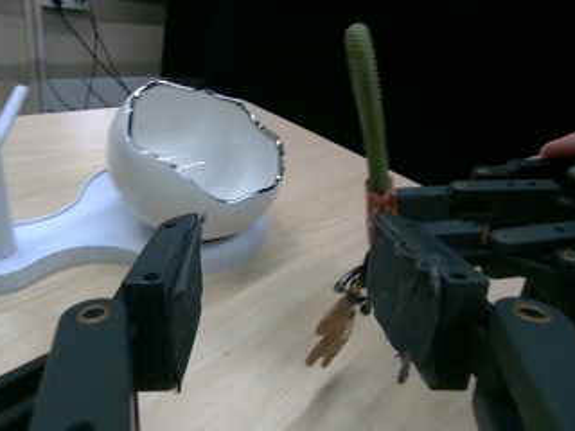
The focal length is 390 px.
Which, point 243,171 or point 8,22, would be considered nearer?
point 243,171

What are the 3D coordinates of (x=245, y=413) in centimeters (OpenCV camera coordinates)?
(-2.3, 10.9, 21.2)

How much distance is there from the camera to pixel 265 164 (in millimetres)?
330

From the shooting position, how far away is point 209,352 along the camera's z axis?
0.24 meters

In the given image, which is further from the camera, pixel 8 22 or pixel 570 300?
pixel 8 22

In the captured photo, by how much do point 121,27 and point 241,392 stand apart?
1.85 meters

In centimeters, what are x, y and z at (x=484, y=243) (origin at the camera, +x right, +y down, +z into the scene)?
(8.2, 1.2, 16.9)

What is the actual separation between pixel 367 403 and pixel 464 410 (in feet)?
0.21

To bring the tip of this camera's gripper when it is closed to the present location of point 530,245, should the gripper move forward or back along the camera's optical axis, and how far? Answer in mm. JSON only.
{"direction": "forward", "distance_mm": 48}

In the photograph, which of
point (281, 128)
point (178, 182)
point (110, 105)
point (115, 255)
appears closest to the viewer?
point (178, 182)

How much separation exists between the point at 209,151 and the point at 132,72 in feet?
5.67

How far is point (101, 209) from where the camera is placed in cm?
30.6

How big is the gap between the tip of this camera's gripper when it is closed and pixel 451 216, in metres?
0.12

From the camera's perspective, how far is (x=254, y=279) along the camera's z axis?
30.7 cm

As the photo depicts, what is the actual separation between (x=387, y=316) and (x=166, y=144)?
0.885 ft

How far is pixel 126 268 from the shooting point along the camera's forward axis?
0.28m

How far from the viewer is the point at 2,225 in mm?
231

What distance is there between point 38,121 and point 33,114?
135.7 cm

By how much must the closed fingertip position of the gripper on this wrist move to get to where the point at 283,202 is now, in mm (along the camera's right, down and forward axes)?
(-6, -22, 312)

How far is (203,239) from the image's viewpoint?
0.955ft

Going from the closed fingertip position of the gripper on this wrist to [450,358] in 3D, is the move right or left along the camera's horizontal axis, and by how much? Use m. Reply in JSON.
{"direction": "right", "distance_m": 0.032}

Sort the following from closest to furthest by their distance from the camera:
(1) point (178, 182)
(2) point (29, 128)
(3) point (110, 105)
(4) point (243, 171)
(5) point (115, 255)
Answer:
(1) point (178, 182)
(5) point (115, 255)
(4) point (243, 171)
(2) point (29, 128)
(3) point (110, 105)

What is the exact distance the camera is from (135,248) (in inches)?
10.87

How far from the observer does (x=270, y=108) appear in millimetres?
1362

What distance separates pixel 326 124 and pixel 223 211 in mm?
1023

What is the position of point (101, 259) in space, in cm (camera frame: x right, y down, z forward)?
(-13.7, 3.2, 27.6)

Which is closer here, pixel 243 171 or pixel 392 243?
pixel 392 243
